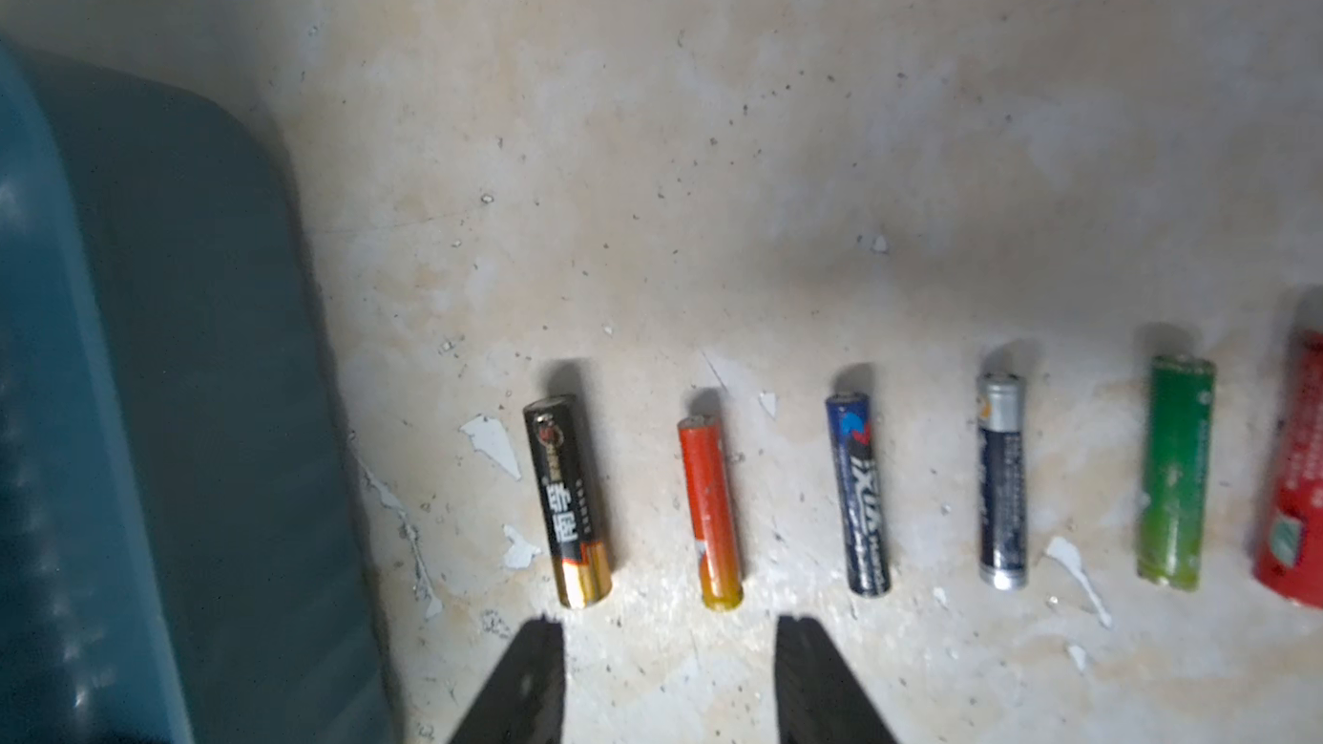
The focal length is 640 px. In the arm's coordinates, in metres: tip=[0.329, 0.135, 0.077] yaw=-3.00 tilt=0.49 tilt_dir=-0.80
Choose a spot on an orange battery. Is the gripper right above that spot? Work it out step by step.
Orange battery: pixel (701, 435)
Going straight down, the gripper lands at: (743, 491)
Offset right in the picture ≈ -0.009 m
Offset up in the picture ≈ 0.015 m
Picture right, in the arm's axes = (cos(yaw), sin(yaw)) = (cos(-3.00), sin(-3.00)) = (-0.990, -0.141)
Picture up, in the arm's axes = (-sin(yaw), cos(yaw)) = (0.141, -0.990)
Move = offset right × picture right + offset up × picture up = -0.009 × (-0.990, -0.141) + 0.015 × (0.141, -0.990) = (0.011, -0.014) m
Target = tip + move = (0.329, 0.135) + (0.011, -0.014) = (0.340, 0.121) m
Length of the move = √(0.011² + (-0.014)²) = 0.018 m
Lined up (within 0.02 m)? 0.018 < 0.02, so yes
